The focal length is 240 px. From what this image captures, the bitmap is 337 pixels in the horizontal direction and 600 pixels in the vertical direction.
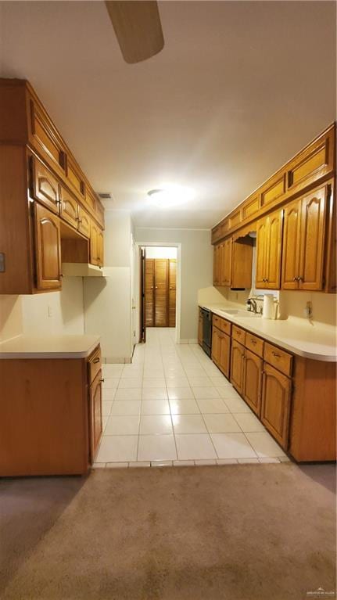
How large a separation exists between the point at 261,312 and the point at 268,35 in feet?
9.54

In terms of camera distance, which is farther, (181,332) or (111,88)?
(181,332)

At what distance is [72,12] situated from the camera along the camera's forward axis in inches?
38.9

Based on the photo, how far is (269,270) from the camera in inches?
102

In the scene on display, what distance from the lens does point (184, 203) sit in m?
3.28

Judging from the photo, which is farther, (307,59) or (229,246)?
(229,246)

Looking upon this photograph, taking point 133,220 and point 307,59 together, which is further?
point 133,220

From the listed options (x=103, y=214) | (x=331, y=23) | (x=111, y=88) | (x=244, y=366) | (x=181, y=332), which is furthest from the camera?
(x=181, y=332)

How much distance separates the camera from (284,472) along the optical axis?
1.75 m

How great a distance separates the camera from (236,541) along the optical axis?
4.23 ft

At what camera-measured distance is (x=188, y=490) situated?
160cm

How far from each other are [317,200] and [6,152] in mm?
2138

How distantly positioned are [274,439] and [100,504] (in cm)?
147

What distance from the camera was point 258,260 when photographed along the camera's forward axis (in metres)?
2.84

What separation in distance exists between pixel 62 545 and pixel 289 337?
198cm

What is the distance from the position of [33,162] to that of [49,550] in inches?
82.9

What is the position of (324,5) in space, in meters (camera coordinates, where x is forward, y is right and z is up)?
(0.96, 0.62, 1.17)

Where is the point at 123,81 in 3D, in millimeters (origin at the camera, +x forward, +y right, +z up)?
(1316, -248, 1192)

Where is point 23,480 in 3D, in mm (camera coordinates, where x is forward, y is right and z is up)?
(1656, -994, -1242)

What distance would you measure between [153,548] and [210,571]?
30cm

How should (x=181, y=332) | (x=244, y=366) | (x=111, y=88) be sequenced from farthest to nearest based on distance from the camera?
(x=181, y=332) > (x=244, y=366) > (x=111, y=88)

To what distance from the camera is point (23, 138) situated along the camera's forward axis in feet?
4.39

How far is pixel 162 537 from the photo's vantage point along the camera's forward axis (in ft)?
4.30
